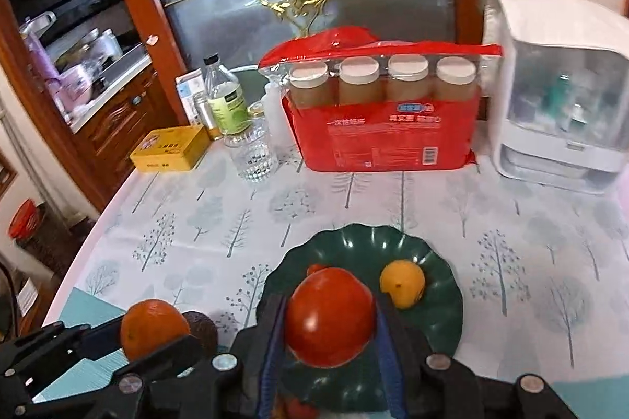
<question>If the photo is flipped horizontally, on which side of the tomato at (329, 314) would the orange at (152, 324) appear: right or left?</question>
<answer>right</answer>
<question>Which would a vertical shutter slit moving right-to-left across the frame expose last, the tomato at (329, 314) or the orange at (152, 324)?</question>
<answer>the orange</answer>
